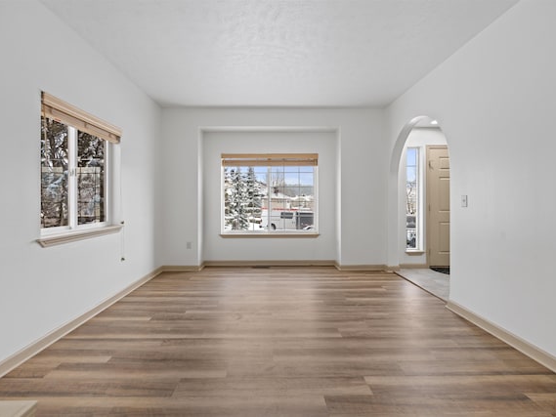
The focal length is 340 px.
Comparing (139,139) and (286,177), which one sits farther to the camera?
(286,177)

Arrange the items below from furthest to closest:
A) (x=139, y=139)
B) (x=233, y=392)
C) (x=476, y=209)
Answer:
(x=139, y=139) → (x=476, y=209) → (x=233, y=392)

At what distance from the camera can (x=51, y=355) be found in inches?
97.1

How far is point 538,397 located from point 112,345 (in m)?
2.93

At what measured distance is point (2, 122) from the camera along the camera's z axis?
7.24 feet

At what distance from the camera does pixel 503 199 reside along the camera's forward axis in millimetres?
2848

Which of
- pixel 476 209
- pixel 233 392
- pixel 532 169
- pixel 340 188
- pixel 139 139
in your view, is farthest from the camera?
pixel 340 188

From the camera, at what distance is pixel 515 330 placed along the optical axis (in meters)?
2.71

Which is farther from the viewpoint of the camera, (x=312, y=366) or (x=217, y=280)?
(x=217, y=280)

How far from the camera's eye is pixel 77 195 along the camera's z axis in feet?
10.8

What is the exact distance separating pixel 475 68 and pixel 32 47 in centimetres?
379

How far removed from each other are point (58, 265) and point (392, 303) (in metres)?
3.38

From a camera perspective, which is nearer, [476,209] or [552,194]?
[552,194]

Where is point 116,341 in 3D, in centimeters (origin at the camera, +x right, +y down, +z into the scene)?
(-133, 110, 274)

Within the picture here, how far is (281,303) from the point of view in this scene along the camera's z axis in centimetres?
382

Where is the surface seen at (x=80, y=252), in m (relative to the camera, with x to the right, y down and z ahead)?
(-1.88, 0.42, 3.15)

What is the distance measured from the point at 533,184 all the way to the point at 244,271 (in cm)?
407

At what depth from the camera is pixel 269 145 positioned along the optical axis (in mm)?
6111

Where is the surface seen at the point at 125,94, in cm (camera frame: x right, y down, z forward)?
(-190, -142, 414)

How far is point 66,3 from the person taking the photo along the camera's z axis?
103 inches

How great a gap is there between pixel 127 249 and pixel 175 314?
4.37ft

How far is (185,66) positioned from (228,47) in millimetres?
756

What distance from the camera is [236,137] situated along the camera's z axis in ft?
19.9
